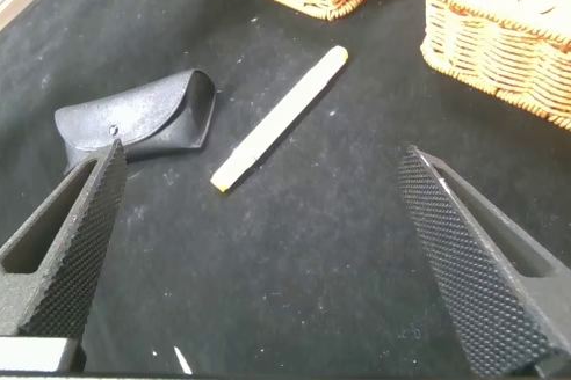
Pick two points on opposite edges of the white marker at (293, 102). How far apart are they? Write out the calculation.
Physical span ≈ 15.5 cm
Edges: (216, 186), (345, 48)
Span in pixels = √((345 - 216)² + (186 - 48)²) = 189 px
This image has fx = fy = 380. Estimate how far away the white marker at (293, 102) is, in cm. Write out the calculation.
Distance from the camera = focal length · physical span / span in pixels = 380 · 15.5 / 189 = 31.2 cm
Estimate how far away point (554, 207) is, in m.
0.202
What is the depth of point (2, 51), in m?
0.625
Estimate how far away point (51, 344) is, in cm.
6.5
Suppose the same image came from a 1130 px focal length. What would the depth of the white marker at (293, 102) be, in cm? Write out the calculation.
Distance from the camera = focal length · physical span / span in pixels = 1130 · 15.5 / 189 = 92.7 cm
